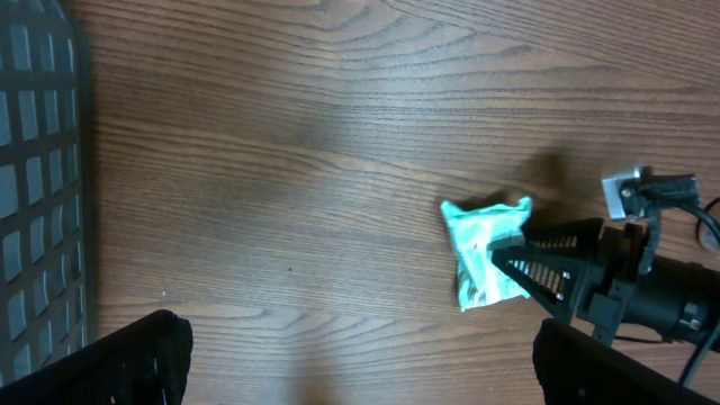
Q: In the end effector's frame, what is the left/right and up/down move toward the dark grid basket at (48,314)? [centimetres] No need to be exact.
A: left 20 / down 10
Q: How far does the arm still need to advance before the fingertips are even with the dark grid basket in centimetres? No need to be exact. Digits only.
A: 11
